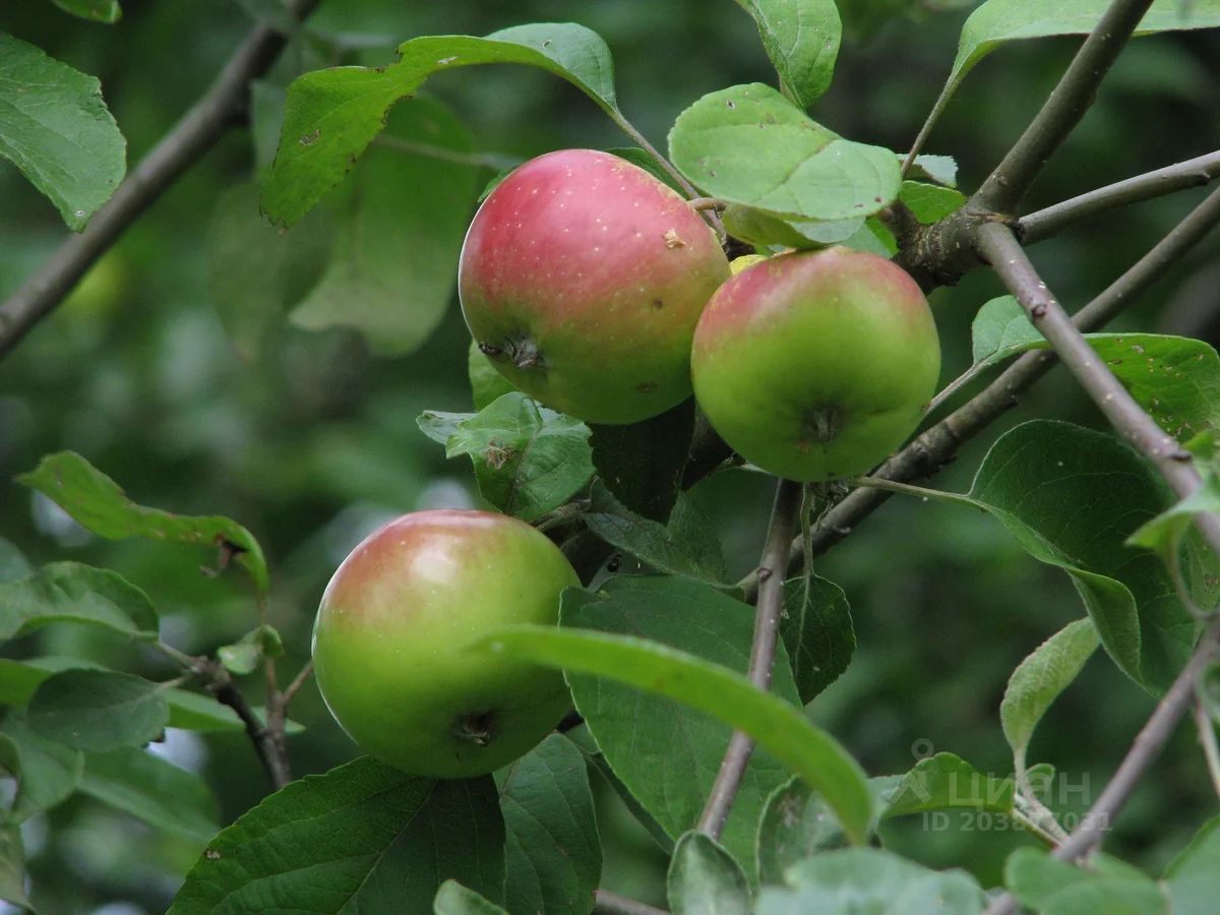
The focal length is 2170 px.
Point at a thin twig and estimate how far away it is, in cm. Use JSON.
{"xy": [757, 651], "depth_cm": 50.7}
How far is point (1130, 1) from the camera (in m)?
0.51
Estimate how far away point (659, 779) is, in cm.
52.0
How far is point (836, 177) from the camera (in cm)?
49.1
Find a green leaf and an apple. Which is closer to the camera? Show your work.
Green leaf: pixel (707, 699), depth ≈ 42.8 cm
Apple: pixel (590, 286), depth ≈ 52.6 cm
Depths: 42.8 < 52.6
Closer: green leaf
